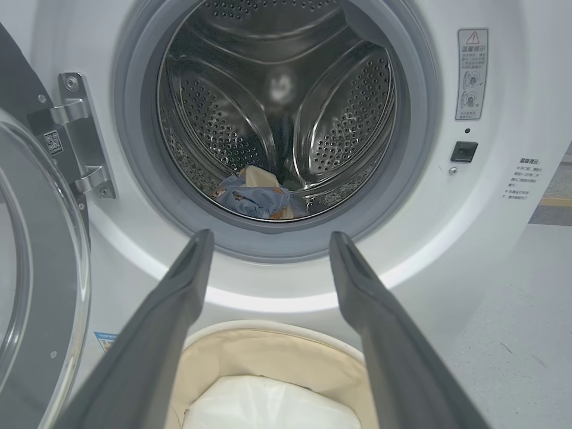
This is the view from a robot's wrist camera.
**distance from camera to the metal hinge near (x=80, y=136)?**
30.7 centimetres.

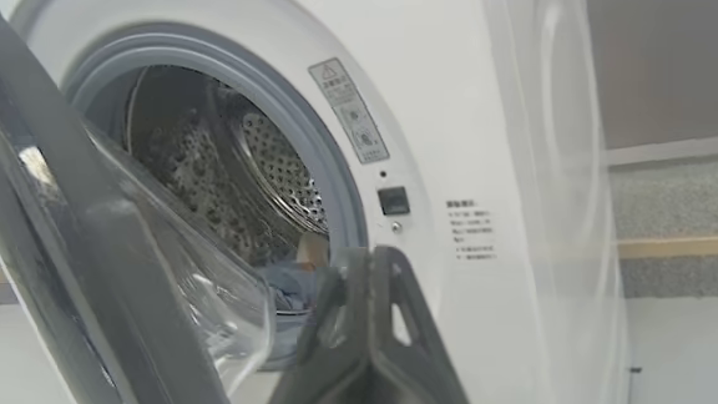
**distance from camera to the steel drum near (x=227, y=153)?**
90.4 centimetres.

